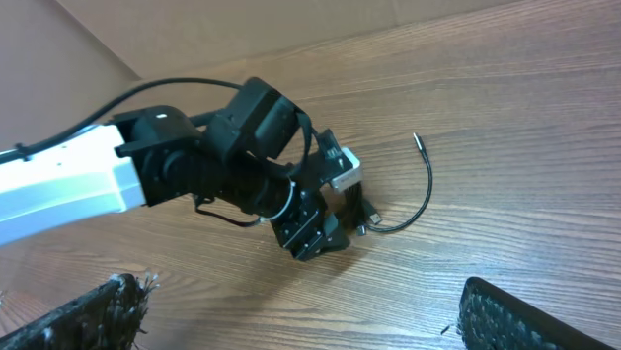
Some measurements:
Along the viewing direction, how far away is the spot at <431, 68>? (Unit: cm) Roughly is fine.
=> ~55 centimeters
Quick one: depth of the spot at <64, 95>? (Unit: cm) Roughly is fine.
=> ~89 centimeters
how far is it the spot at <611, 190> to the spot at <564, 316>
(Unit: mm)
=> ~154 millimeters
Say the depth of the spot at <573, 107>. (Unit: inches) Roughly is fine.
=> ~17 inches
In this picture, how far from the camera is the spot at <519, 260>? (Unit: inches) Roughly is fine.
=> ~14 inches
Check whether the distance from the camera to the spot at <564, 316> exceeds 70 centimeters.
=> no
